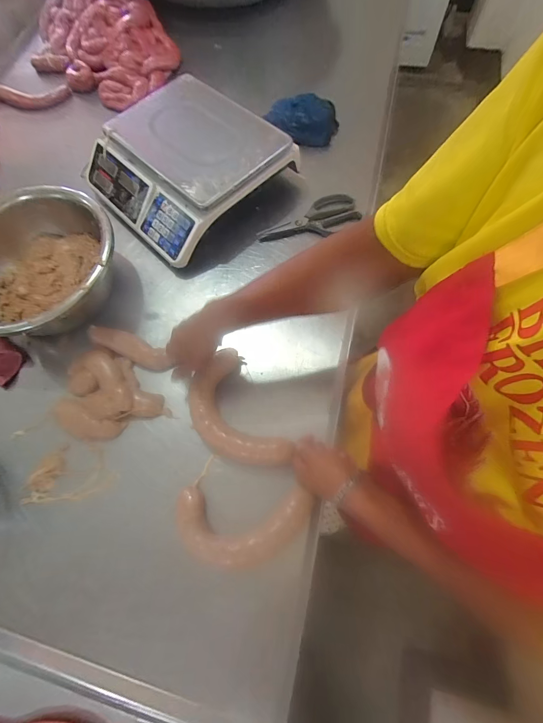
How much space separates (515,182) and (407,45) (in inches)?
91.23

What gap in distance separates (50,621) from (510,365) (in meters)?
0.60

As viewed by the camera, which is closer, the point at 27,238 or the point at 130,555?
the point at 130,555

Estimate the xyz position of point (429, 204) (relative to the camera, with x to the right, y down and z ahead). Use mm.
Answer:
(135, -134, 281)

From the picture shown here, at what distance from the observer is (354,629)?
1.08 metres

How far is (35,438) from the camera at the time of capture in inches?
19.27

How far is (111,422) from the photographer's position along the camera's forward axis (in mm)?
498

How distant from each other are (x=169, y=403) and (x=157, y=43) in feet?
3.14

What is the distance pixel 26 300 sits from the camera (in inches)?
21.56

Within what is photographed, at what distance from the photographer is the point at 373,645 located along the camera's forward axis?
3.459 ft

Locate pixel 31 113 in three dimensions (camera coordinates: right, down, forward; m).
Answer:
(-0.660, -0.677, 0.886)

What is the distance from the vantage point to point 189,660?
38.6 centimetres

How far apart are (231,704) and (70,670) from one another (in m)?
0.21

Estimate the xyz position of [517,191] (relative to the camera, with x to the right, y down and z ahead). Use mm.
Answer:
(154, -106, 207)

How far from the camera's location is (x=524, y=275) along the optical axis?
0.19 meters

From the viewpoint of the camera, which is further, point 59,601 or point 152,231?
point 152,231

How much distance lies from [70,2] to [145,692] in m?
1.52

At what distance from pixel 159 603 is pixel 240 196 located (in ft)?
2.17

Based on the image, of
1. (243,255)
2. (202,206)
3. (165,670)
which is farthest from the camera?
(243,255)

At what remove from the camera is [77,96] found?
0.84 metres

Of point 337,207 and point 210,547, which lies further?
point 337,207

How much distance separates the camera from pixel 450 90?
6.315ft

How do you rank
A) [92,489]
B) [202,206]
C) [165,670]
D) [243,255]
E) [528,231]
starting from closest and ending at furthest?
[528,231] → [165,670] → [92,489] → [202,206] → [243,255]
